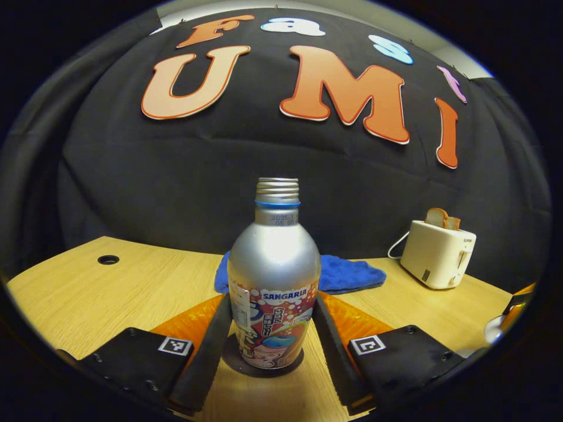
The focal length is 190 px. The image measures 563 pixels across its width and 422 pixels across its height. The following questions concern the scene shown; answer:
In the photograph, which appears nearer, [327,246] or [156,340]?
[156,340]

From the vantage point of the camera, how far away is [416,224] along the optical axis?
437mm

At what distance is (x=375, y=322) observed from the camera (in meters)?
0.085

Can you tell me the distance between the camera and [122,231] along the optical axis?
38.7 cm

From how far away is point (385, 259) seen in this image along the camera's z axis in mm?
528

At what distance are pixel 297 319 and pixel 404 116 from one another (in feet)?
2.105

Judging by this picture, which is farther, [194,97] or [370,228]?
[370,228]

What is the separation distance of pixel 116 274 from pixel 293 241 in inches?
14.24

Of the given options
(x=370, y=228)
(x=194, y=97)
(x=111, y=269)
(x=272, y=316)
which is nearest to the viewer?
(x=272, y=316)

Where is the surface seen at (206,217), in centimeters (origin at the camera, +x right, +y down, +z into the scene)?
(-17.7, 1.6, 41.7)

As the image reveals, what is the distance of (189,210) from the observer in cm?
40.6

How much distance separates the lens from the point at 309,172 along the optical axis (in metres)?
0.421

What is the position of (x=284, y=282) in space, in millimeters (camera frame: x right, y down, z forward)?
(2, 44, 96)

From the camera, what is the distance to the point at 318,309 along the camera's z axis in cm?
11.4

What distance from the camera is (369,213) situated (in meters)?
0.477

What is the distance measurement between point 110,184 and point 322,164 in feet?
1.853

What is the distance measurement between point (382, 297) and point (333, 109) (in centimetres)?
48.9

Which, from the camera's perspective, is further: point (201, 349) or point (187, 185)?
point (187, 185)

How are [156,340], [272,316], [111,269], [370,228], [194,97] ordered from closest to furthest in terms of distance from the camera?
[156,340]
[272,316]
[111,269]
[194,97]
[370,228]

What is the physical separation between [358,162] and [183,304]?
1.638 feet

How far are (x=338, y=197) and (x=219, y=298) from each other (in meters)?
0.390

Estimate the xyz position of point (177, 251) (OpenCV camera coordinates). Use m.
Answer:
(-0.267, 0.117, 0.420)

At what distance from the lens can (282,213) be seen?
0.351 feet
